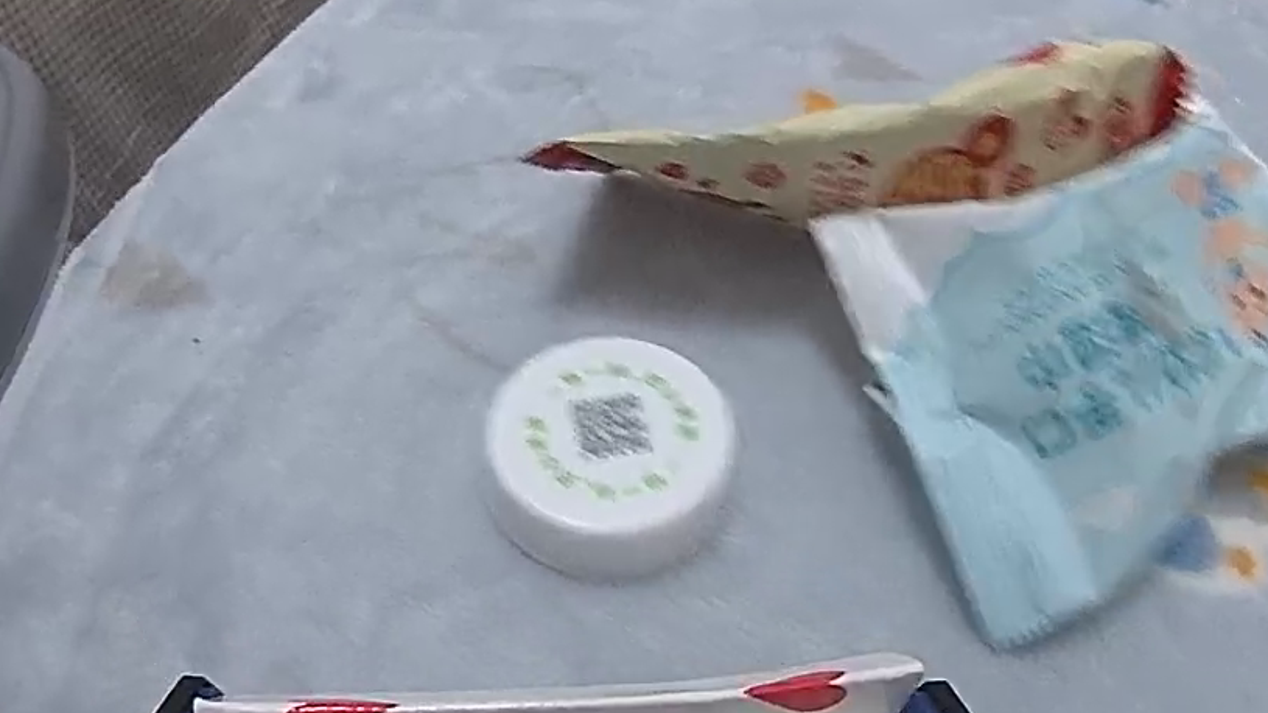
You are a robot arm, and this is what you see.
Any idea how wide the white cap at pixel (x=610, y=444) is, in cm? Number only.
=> 3.7
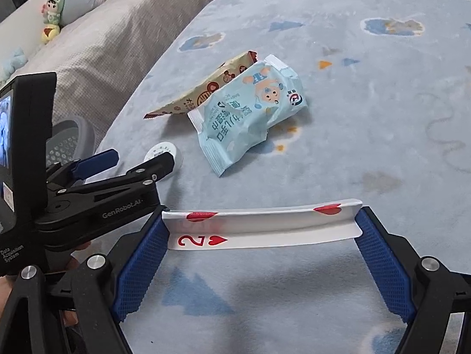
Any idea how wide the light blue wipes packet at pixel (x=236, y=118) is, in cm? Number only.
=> 5.5
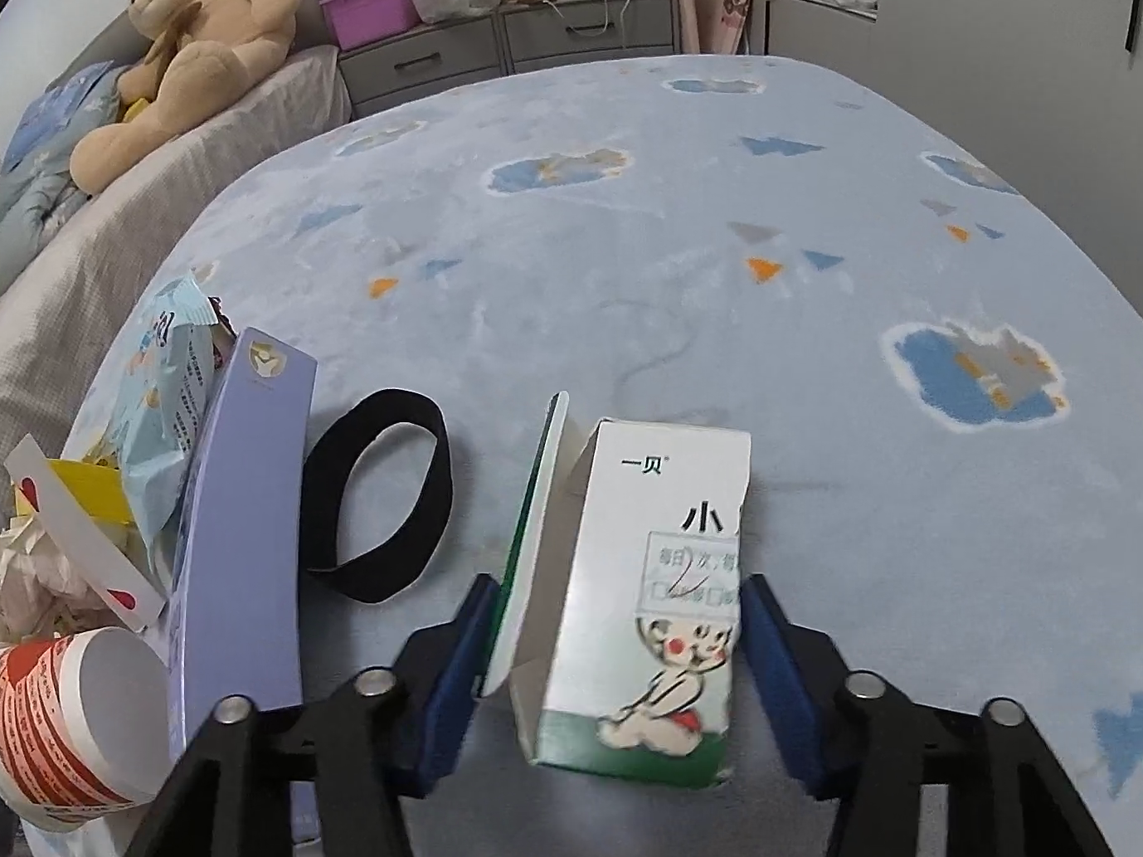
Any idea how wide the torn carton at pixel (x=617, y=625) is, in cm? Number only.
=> 5.1
